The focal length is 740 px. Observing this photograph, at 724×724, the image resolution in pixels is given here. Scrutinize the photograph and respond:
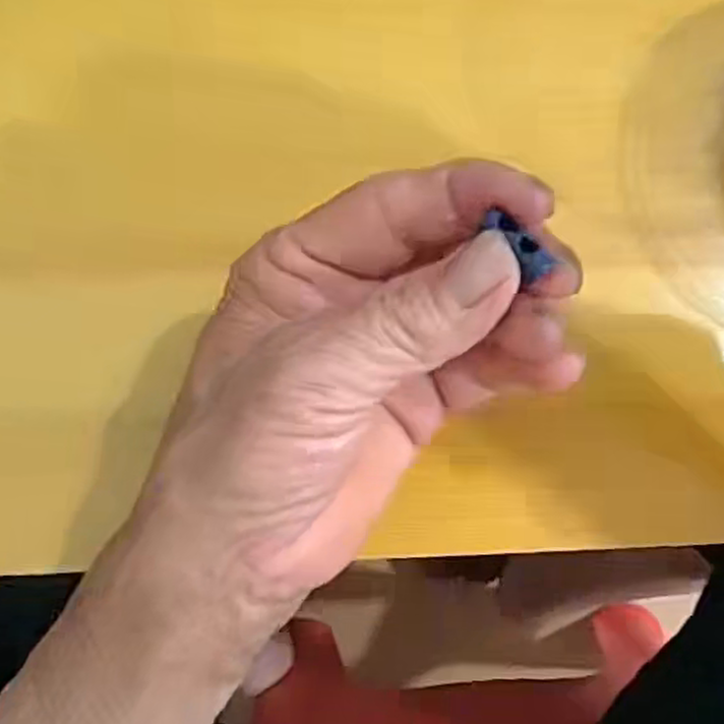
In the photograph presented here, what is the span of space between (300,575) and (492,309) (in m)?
0.086

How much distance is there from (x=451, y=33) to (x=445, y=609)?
576 mm

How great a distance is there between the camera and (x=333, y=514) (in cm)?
19.5

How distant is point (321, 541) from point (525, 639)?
0.587 m

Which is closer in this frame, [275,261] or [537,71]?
[275,261]

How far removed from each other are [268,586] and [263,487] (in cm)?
3.2

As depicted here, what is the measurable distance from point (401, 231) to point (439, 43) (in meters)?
0.131

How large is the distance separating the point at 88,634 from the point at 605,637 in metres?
0.606

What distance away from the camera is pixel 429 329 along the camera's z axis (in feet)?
0.543

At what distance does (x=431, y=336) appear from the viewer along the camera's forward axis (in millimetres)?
166

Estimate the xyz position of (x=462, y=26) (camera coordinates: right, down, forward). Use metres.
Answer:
(0.038, -0.125, 0.277)

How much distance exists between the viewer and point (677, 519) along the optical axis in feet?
0.867

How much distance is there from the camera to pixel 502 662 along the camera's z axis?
2.311 ft

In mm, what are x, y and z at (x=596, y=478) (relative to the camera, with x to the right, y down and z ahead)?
(91, 45, 276)

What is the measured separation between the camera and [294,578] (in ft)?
0.632

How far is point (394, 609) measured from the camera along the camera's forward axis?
2.350ft

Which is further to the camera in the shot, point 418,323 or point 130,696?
point 130,696

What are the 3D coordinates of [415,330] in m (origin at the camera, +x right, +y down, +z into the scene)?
(0.012, -0.007, 0.166)

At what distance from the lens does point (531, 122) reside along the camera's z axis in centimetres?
26.8

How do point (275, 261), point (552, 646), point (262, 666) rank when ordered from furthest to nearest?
point (552, 646), point (262, 666), point (275, 261)

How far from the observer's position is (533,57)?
10.88 inches

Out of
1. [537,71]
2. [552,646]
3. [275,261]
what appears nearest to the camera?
[275,261]

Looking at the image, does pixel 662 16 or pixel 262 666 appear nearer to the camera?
pixel 662 16
